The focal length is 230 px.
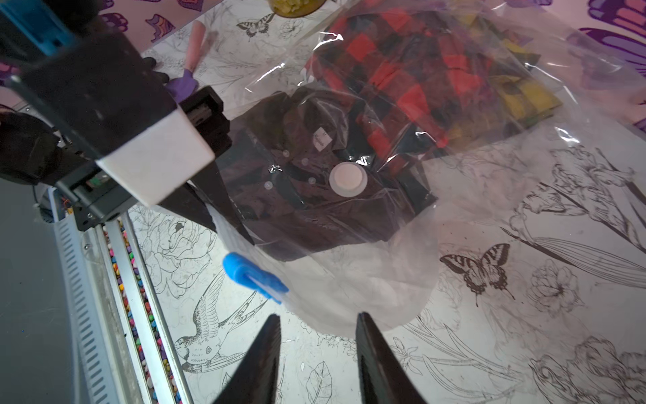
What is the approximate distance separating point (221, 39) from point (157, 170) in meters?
0.586

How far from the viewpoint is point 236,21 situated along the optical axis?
0.544 meters

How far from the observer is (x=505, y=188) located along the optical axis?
0.332 meters

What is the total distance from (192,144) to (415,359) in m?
0.331

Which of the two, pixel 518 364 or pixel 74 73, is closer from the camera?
pixel 74 73

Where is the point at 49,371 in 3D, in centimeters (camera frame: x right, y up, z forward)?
(-40.7, -24.4, 34.4)

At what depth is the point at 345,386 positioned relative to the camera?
11.23 inches

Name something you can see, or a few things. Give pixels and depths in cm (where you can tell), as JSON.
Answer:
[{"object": "worktop", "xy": [524, 314], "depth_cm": 28.2}, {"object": "blue slider clip", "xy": [254, 276]}, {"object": "red-and-black plaid garment", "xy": [401, 76]}, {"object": "vacuum bag", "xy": [366, 279], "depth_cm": 31.7}, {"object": "valve disc", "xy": [348, 179]}, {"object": "folded shirt", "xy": [279, 210]}]

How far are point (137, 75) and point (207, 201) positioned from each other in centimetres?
9.8

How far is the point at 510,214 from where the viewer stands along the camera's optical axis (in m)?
0.321

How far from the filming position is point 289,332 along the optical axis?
31.4 centimetres

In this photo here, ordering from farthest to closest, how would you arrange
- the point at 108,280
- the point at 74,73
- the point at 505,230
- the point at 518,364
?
the point at 108,280
the point at 505,230
the point at 518,364
the point at 74,73

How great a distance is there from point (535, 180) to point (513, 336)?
20.5 centimetres

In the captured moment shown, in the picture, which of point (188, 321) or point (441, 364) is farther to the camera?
point (188, 321)

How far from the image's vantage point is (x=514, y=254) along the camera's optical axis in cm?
30.4

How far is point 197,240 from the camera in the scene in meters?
0.379

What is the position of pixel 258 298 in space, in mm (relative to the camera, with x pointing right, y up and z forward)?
(-87, -136, 335)

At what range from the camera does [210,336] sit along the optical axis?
32.8 cm
